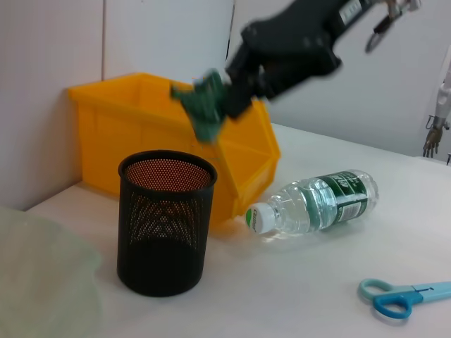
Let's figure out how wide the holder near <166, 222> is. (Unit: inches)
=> Approximately 3 in.
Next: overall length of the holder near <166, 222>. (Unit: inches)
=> Approximately 5 in.
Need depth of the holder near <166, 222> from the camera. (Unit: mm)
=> Approximately 343 mm.
